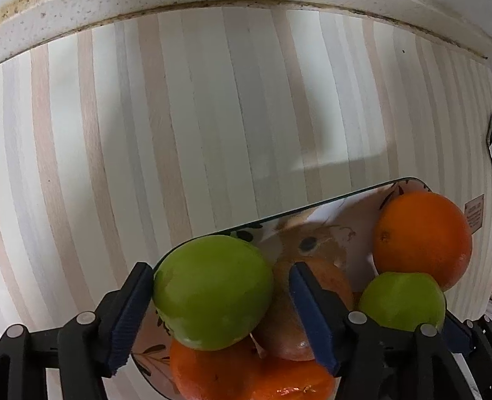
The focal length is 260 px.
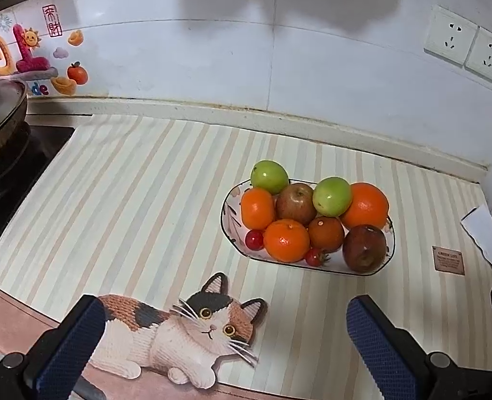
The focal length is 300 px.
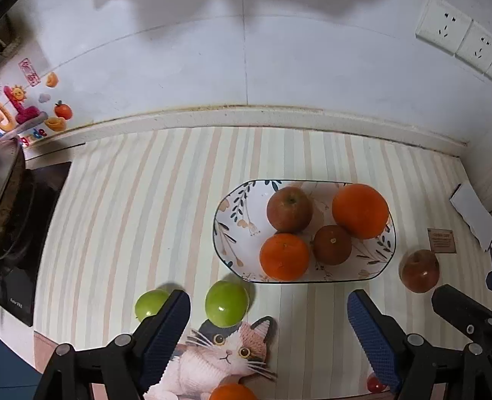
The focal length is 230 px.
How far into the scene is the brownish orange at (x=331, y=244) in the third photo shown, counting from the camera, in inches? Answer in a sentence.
The distance between the lens and the brownish orange at (x=331, y=244) in the third photo shown is 10.9 inches.

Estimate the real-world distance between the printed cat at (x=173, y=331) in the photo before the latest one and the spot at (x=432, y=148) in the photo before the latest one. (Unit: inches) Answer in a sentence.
The printed cat at (x=173, y=331) in the photo before the latest one and the spot at (x=432, y=148) in the photo before the latest one sit about 24.5 inches from each other.

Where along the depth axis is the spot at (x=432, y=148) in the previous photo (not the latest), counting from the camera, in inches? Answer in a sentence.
The spot at (x=432, y=148) in the previous photo (not the latest) is at a depth of 22.0 inches.

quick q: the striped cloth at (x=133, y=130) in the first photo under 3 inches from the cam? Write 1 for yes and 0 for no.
0

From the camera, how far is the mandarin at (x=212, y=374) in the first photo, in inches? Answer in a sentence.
The depth at the mandarin at (x=212, y=374) in the first photo is 4.4 inches.

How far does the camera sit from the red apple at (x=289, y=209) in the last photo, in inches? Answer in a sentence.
Looking through the camera, the red apple at (x=289, y=209) in the last photo is about 11.7 inches away.

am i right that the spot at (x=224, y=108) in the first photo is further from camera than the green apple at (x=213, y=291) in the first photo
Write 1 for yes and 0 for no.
1

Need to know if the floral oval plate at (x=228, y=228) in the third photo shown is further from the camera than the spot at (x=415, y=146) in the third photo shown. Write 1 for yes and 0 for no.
0

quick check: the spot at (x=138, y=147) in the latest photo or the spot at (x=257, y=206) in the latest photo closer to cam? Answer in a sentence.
Between the spot at (x=257, y=206) in the latest photo and the spot at (x=138, y=147) in the latest photo, the nearer to the camera turns out to be the spot at (x=257, y=206) in the latest photo.

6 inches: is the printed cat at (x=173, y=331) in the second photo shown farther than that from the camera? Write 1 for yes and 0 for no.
1

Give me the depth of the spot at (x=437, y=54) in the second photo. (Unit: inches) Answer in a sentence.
Seen from the camera, the spot at (x=437, y=54) in the second photo lies at a depth of 15.7 inches.

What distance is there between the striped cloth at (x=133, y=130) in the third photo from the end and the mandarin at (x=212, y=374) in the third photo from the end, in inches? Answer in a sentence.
Going straight from the striped cloth at (x=133, y=130) in the third photo from the end to the mandarin at (x=212, y=374) in the third photo from the end covers 5.8 inches.

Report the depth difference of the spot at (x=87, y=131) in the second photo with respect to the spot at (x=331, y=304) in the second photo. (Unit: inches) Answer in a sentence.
Subtracting the depth of the spot at (x=331, y=304) in the second photo from that of the spot at (x=87, y=131) in the second photo gives 8.4 inches.

